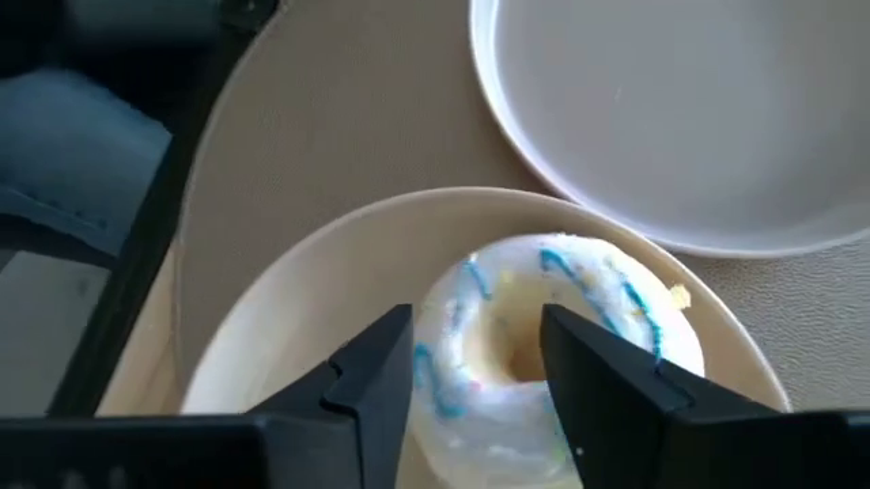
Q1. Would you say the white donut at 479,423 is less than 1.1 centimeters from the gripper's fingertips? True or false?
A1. false

